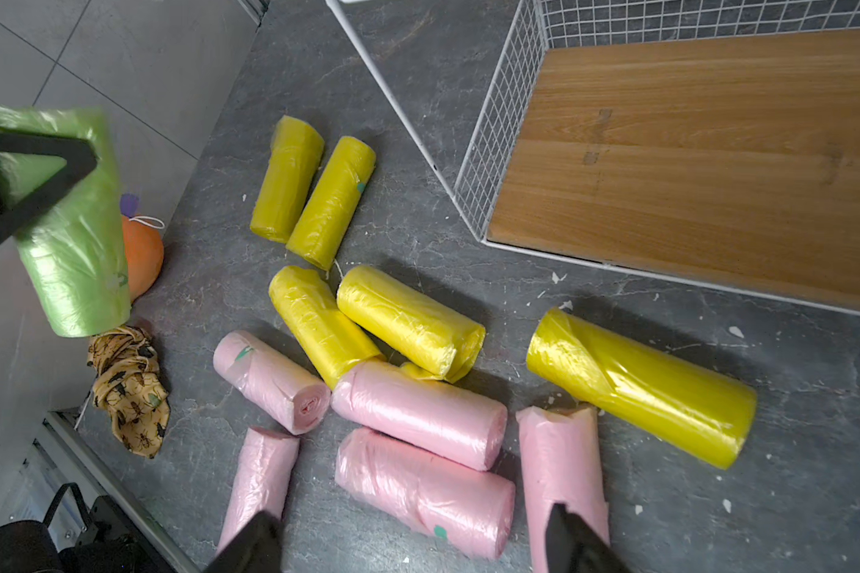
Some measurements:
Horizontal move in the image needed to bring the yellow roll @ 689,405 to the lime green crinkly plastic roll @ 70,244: left.
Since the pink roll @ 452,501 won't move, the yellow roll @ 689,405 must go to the left in the image to meet it.
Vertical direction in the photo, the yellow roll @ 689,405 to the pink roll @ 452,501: down.
